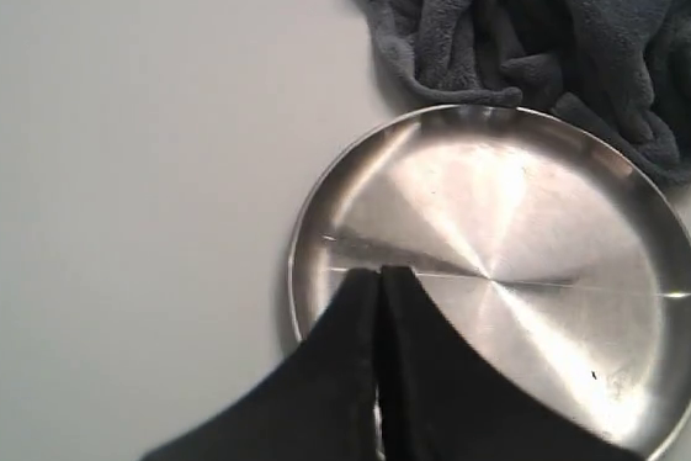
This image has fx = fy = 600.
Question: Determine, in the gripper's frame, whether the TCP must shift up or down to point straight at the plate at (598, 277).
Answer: down

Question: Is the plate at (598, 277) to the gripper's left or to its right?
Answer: right

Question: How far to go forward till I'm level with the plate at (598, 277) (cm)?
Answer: 24.2

